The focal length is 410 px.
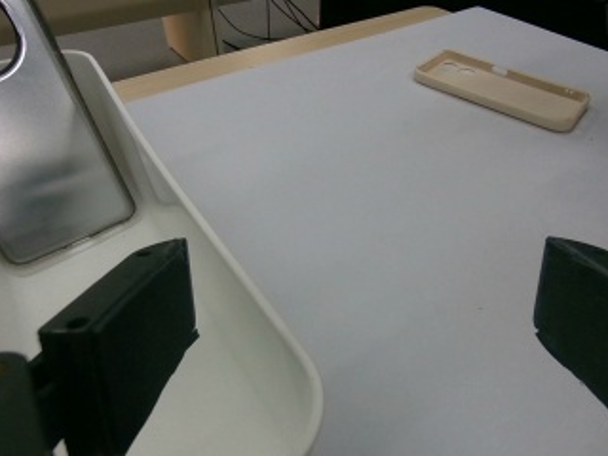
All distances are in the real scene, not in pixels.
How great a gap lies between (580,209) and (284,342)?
275 mm

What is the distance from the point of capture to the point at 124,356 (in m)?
0.070

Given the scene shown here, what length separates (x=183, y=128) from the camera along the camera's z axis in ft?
1.206

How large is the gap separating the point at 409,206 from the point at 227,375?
16.8cm

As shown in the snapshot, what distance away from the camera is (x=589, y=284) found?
0.073 metres

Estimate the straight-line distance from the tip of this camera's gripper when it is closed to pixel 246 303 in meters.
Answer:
0.049

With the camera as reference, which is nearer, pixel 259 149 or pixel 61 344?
pixel 61 344

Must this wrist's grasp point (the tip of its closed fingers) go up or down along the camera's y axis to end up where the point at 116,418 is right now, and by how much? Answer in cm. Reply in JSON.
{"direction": "down", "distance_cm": 2.4}

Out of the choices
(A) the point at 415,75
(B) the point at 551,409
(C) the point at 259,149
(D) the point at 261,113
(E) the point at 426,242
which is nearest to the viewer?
(B) the point at 551,409

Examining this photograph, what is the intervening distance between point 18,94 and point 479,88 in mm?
398

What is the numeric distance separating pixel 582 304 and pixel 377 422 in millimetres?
134

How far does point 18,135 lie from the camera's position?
0.248 meters

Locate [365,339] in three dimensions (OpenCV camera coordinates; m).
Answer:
(0.033, 0.059, 0.216)

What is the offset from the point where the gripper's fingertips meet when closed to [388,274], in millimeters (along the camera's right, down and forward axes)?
(34, 22, 136)

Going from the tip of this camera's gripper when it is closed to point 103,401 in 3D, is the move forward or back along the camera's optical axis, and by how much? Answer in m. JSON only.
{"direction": "back", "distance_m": 0.046}

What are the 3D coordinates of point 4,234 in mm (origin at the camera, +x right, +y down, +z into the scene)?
(-173, 4, 249)

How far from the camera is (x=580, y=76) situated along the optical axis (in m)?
0.444

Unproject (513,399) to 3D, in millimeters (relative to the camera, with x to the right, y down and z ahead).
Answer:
(101, 83, 191)

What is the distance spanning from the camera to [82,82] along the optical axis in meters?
0.262

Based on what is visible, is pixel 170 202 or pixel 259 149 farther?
pixel 259 149

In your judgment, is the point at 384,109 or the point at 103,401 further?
the point at 384,109

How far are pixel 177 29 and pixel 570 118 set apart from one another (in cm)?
194.5

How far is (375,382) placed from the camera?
19.8 cm

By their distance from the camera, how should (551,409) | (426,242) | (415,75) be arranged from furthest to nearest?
(415,75) > (426,242) > (551,409)

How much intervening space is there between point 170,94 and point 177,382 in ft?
1.000

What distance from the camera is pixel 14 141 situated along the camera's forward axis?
0.812 feet

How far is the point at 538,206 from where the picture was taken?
0.292 meters
